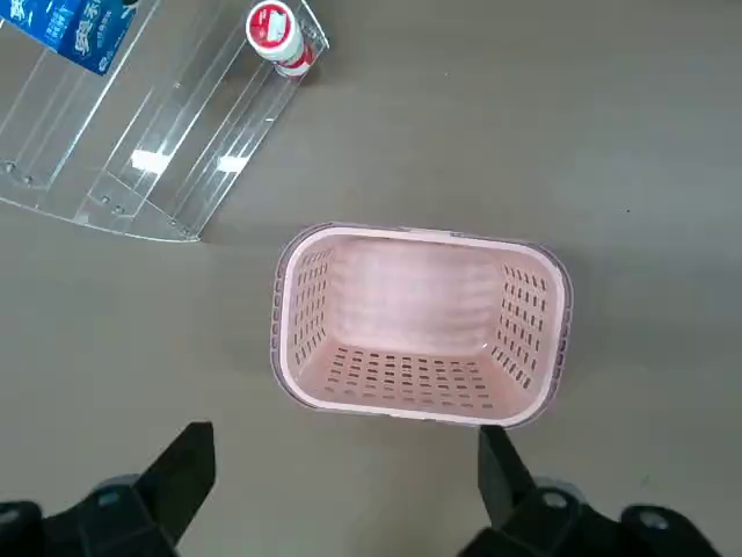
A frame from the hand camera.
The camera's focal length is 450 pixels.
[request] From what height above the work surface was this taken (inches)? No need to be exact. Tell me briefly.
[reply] The camera is at 24 inches.
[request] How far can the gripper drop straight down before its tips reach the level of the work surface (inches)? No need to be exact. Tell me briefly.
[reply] I'd estimate 19 inches.
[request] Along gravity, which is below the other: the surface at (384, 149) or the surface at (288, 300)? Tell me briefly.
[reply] It's the surface at (384, 149).
